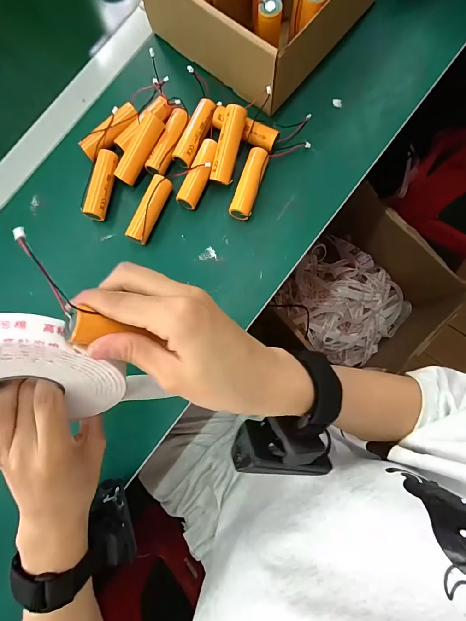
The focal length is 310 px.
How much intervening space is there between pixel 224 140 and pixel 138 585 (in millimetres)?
796

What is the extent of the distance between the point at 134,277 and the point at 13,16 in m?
0.62

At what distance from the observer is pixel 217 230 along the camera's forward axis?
1.084 ft

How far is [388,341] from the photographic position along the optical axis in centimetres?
84.8

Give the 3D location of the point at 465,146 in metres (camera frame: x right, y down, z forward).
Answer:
(0.586, -0.416, 0.788)

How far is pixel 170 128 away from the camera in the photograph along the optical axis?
324 mm

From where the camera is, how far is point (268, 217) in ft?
1.09

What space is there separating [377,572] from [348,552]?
19 millimetres

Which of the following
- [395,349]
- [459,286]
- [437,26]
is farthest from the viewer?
[395,349]

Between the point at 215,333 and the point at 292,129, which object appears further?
the point at 292,129

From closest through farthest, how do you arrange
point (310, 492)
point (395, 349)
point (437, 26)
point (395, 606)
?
point (395, 606) < point (310, 492) < point (437, 26) < point (395, 349)

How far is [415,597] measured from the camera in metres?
0.16

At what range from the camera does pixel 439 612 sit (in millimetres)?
149

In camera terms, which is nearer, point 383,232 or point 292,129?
point 292,129

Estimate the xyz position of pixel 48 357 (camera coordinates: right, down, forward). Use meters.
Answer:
(-0.105, 0.027, 0.173)

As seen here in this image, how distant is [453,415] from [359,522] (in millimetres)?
113

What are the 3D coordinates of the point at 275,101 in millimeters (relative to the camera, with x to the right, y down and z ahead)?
(45, -220, 327)

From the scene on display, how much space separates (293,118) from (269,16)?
0.09 m

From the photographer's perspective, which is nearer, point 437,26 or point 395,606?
point 395,606

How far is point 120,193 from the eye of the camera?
34.1cm

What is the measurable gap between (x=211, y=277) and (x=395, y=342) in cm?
68.1

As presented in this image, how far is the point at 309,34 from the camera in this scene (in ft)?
1.00

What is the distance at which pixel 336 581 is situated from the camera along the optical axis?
184 mm
